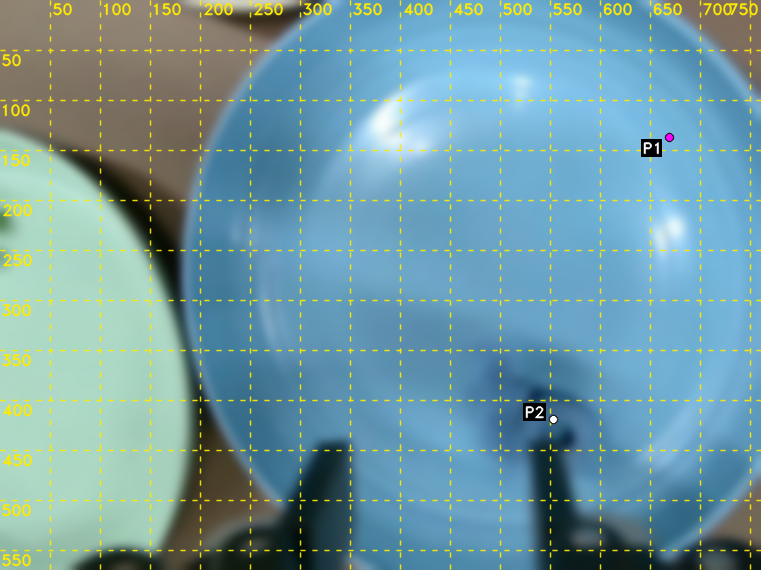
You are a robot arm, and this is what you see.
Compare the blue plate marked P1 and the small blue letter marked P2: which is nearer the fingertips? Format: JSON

{"estimate": "small blue letter"}

